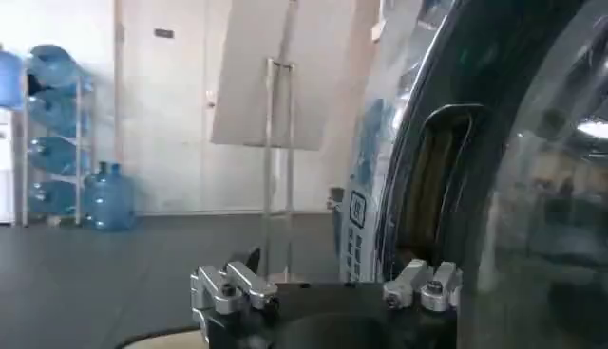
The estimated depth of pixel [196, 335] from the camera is 70 centimeters.
